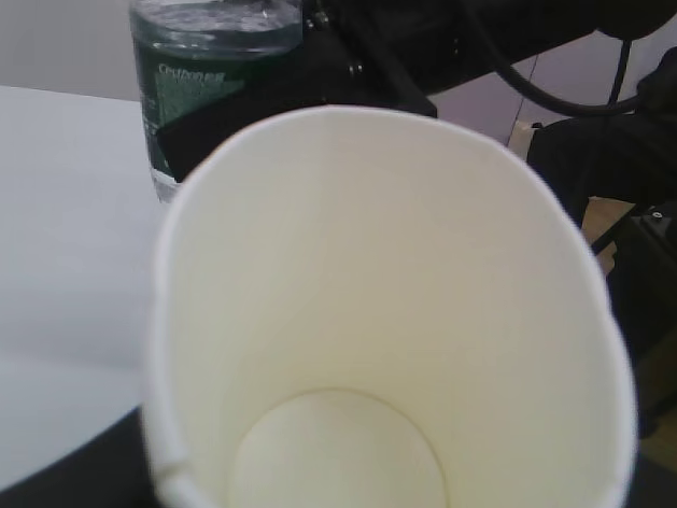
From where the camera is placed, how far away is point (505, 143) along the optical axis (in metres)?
1.967

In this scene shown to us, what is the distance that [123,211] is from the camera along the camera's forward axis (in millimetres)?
381

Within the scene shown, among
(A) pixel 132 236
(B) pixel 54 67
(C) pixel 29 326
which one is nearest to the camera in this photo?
(C) pixel 29 326

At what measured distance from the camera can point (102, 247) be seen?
13.61 inches

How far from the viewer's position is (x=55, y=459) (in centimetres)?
22.8

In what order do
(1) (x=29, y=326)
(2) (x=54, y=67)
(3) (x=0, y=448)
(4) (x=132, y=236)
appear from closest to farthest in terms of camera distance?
(3) (x=0, y=448) → (1) (x=29, y=326) → (4) (x=132, y=236) → (2) (x=54, y=67)

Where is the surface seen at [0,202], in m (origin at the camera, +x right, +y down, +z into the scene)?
(-0.235, -0.036, 0.370)

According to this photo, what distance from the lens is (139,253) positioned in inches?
13.57

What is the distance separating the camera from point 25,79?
78.5 cm

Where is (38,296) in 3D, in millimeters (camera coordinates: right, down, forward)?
(-169, 24, 301)

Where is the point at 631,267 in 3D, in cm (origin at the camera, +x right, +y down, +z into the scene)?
(21.0, 0.9, 38.3)

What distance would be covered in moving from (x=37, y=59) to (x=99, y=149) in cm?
47.2

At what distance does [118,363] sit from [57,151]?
24.8 centimetres

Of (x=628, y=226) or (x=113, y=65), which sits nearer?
(x=628, y=226)

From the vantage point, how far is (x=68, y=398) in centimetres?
25.2

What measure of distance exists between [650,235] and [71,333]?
0.364 metres

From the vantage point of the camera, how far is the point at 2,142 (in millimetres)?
438

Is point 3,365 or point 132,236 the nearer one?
point 3,365

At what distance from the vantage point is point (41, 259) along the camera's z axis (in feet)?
1.072

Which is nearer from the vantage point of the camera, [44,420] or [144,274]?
[44,420]

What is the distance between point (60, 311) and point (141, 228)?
0.089 meters

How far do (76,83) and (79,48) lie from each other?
0.055 meters

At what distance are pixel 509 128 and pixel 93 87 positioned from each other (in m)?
1.472
